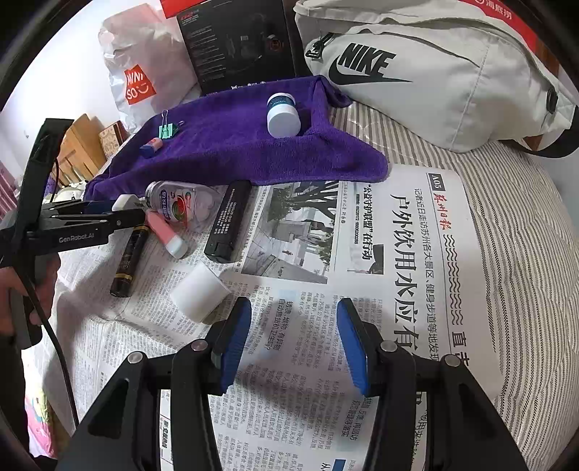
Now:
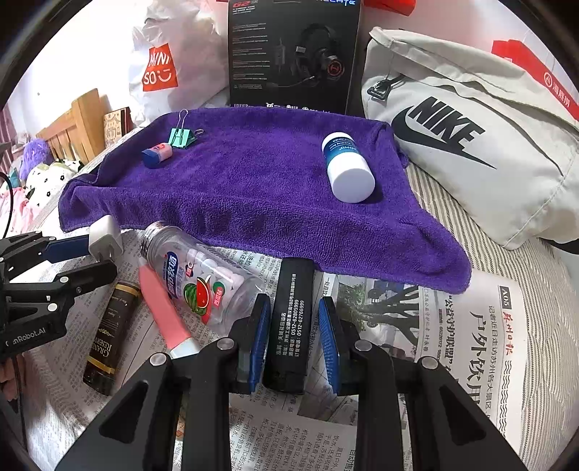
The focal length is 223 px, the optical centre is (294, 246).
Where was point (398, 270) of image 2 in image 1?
[318, 172]
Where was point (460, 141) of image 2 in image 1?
[379, 70]
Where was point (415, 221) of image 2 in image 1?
[314, 131]
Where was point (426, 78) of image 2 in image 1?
[350, 29]
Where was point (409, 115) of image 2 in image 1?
[338, 63]
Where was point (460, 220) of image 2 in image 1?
[396, 134]
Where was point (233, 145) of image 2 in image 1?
[206, 125]
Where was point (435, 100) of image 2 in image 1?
[354, 44]
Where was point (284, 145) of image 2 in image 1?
[244, 114]
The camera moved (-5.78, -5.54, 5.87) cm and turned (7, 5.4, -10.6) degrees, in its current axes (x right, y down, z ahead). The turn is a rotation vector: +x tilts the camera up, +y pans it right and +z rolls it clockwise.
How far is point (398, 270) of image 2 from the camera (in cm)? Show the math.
Same point in image 1: (318, 172)
Lens distortion: too large to triangulate
Estimated depth ≈ 13.5 cm
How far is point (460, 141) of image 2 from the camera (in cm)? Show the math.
Same point in image 1: (379, 70)
Lens distortion: too large to triangulate
Estimated depth ≈ 16.8 cm
